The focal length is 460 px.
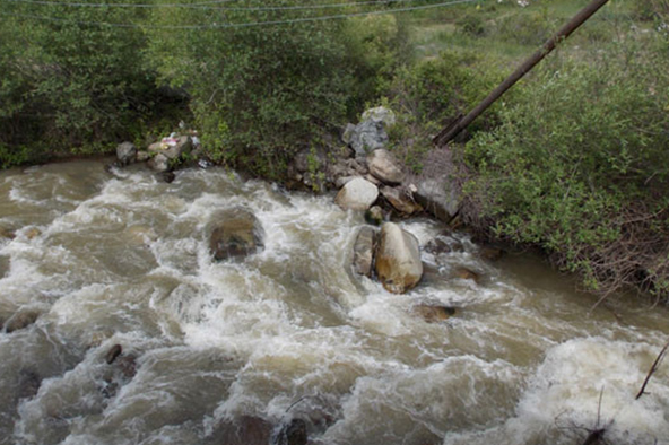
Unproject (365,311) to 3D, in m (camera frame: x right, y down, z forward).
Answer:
(0.62, 1.76, 9.08)

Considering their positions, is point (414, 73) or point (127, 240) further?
point (414, 73)

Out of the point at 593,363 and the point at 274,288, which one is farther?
the point at 274,288

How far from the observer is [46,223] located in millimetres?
11284

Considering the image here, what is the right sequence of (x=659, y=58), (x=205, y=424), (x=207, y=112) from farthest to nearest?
(x=207, y=112) → (x=659, y=58) → (x=205, y=424)

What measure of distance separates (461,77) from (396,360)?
28.9ft

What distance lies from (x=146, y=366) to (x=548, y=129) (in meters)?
8.68

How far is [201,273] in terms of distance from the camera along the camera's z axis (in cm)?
989

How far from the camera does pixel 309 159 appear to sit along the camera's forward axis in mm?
13254

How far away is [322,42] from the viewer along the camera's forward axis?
12596mm

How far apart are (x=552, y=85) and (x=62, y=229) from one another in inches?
446

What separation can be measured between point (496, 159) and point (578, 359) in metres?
4.30

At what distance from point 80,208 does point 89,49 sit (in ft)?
16.2

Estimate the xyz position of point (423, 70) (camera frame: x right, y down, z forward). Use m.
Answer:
(2.62, -4.48, 13.63)

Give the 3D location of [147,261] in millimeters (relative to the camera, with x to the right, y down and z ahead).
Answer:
(-4141, 866, 10240)

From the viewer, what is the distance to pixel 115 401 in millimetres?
7060

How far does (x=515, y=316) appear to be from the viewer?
9.00 metres

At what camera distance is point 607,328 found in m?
8.68

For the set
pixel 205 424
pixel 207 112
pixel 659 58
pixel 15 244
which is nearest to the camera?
pixel 205 424

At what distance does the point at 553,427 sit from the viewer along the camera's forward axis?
6.81m

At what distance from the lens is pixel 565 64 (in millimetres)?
9921

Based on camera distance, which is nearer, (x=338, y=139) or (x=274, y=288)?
(x=274, y=288)

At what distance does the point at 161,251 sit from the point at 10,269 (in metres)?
2.91
